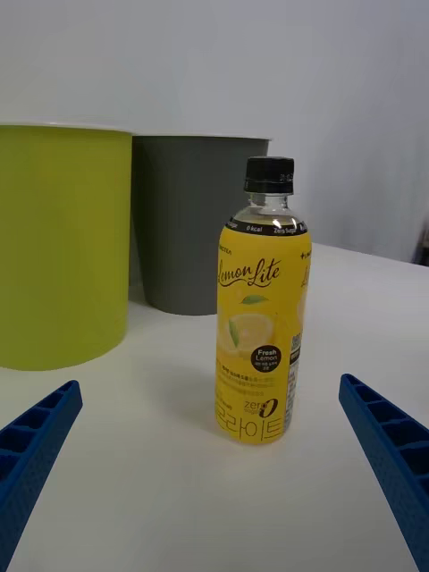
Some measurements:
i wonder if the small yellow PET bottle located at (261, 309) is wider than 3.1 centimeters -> yes
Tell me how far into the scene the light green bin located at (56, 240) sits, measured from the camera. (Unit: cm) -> Depth: 31.0 centimeters.
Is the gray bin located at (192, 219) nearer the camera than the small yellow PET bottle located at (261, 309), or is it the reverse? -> Should be the small yellow PET bottle.
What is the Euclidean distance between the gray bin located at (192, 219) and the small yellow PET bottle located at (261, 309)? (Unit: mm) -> About 231 millimeters apart.
